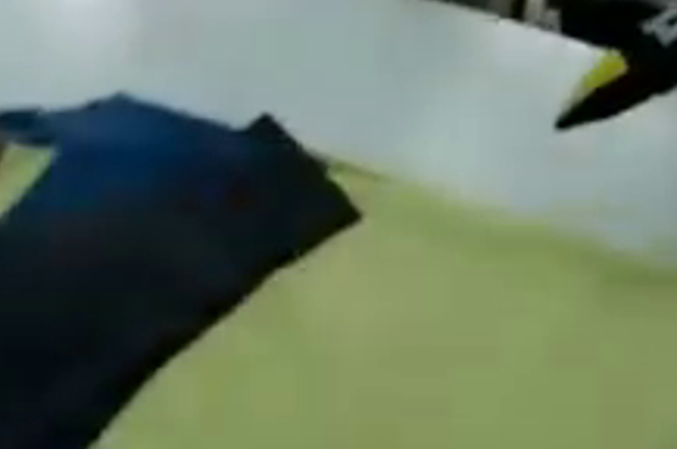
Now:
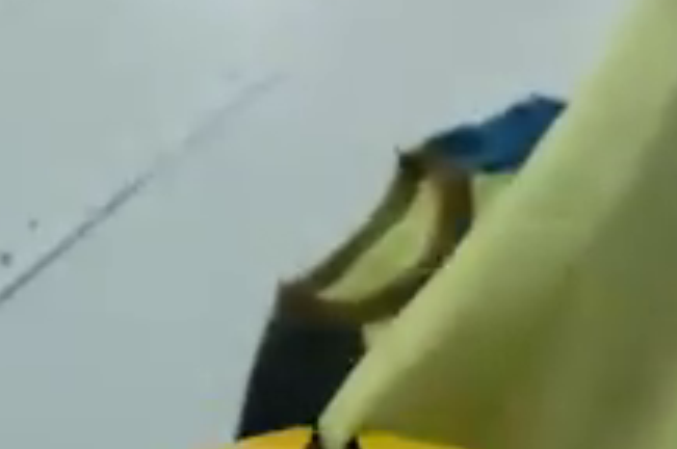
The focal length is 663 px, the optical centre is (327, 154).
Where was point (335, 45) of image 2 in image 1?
out of view
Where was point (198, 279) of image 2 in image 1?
out of view
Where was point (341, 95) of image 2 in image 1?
out of view
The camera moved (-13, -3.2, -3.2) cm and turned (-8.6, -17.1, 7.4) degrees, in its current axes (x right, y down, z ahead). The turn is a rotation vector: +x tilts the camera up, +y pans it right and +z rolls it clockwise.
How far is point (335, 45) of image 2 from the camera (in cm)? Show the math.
Same point in image 1: out of view, so can't triangulate
Estimated depth ≈ 53.6 cm
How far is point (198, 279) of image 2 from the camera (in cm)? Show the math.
Same point in image 1: out of view, so can't triangulate
Estimated depth ≈ 36.3 cm
